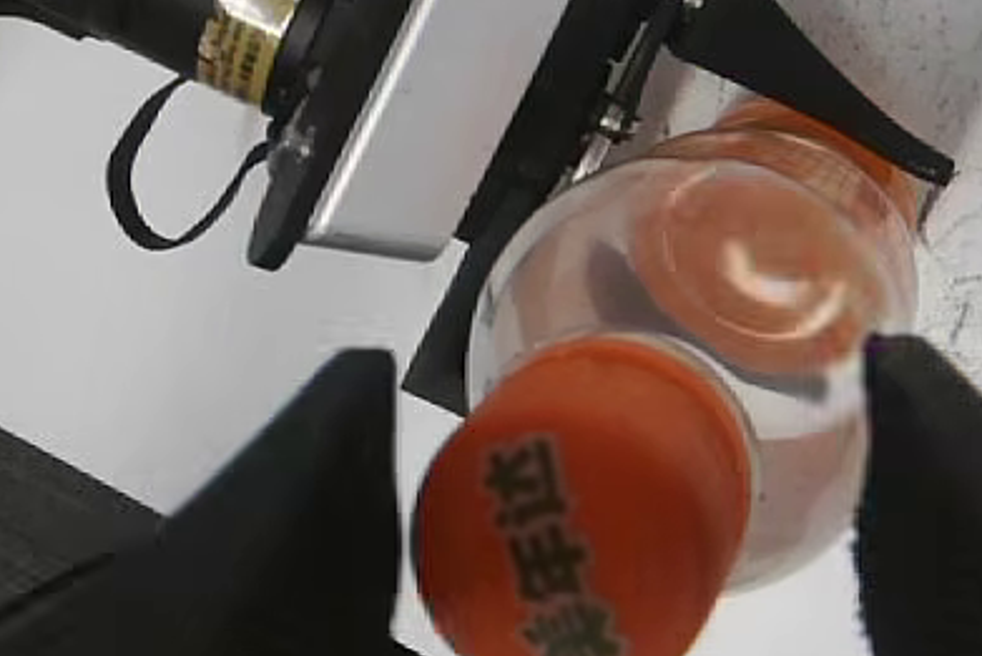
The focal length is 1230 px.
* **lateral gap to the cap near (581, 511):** Left by 0.4 cm.
